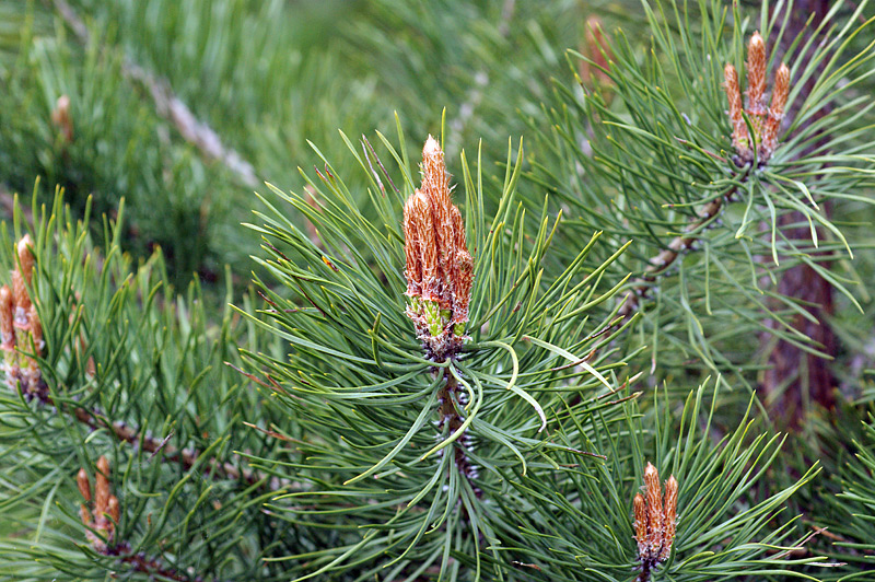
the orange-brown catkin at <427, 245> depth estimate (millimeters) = 237
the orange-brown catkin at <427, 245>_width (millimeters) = 5
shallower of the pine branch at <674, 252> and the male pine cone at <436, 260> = male pine cone
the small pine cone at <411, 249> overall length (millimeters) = 24
